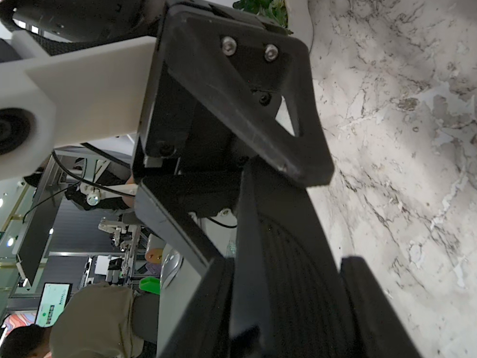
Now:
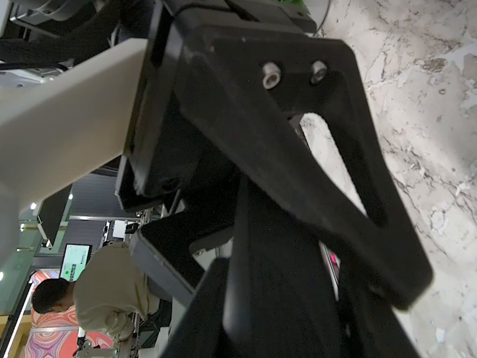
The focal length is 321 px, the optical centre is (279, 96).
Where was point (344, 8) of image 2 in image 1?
[326, 47]
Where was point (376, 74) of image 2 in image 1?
[356, 110]
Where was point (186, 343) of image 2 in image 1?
on the gripper
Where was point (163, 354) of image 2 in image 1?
on the gripper
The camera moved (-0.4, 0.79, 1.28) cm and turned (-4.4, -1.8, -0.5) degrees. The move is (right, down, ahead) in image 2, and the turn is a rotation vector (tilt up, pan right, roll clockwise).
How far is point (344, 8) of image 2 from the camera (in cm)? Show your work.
In image 1: (326, 47)
Lens distortion: small, but non-square pixels can throw off triangulation
Depth by eye ≈ 34.2 cm
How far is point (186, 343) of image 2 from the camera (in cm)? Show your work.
In image 1: it moves with the camera, so can't triangulate
Depth by eye ≈ 5.6 cm
